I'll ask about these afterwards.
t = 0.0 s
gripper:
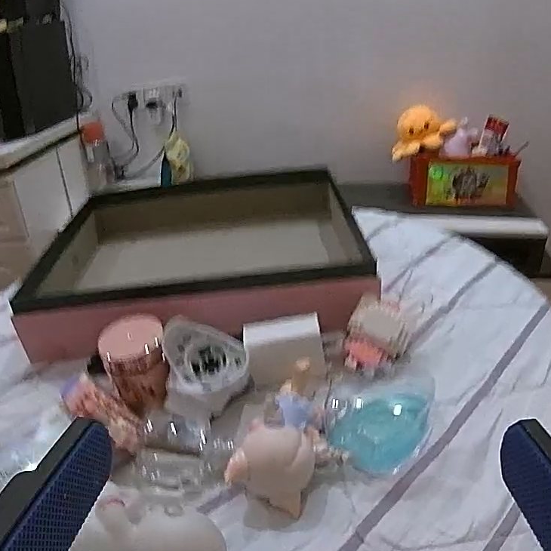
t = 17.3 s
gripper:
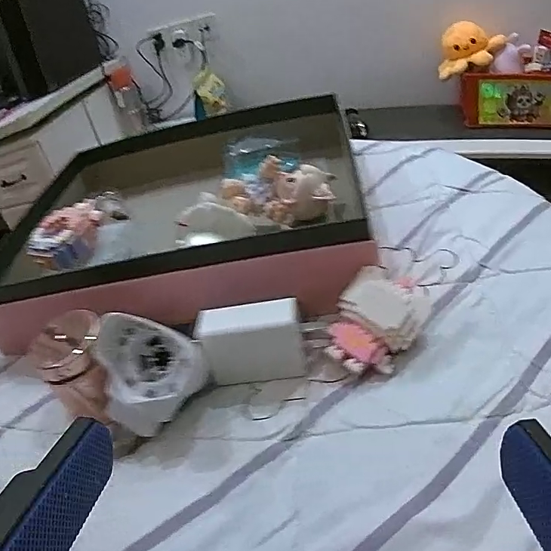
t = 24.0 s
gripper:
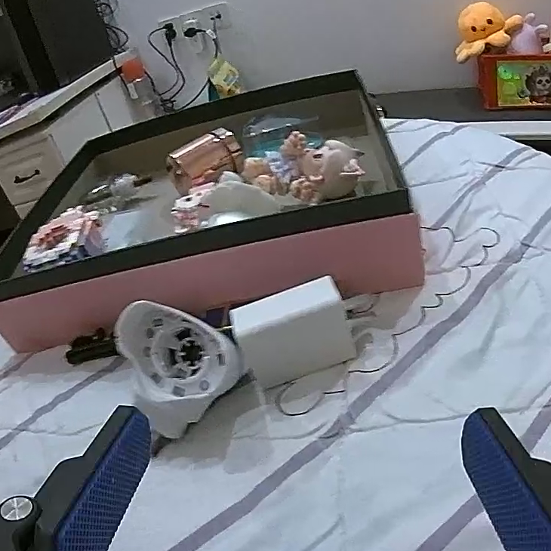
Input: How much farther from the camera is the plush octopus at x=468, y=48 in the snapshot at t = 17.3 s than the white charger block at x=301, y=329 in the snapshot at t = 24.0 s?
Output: 33.5 inches
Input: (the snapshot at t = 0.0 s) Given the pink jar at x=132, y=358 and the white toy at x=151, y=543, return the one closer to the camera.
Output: The white toy
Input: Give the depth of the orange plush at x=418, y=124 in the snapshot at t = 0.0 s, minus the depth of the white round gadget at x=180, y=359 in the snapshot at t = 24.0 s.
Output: 42.1 inches
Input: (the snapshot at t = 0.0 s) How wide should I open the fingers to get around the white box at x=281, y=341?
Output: 1.9 inches
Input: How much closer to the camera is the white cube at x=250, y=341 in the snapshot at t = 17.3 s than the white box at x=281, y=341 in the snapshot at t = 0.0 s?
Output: 2.6 inches
